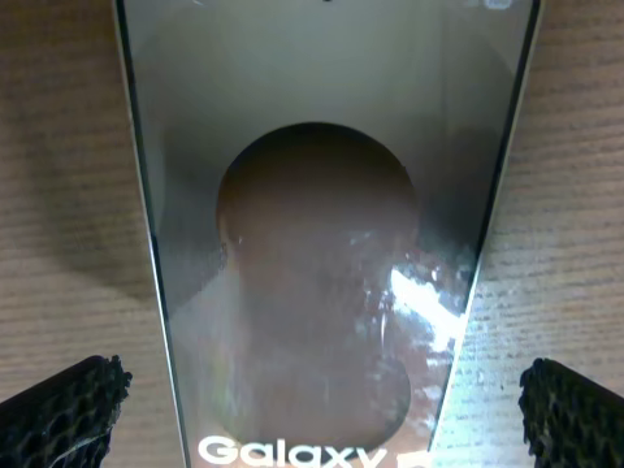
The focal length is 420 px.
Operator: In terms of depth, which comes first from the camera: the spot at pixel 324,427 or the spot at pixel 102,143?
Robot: The spot at pixel 102,143.
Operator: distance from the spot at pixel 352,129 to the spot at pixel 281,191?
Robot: ~0.020m.
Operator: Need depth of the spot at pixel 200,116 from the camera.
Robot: ~0.085m.
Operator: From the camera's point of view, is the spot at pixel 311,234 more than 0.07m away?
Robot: Yes.
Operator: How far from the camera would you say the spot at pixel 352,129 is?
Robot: ~0.084m.
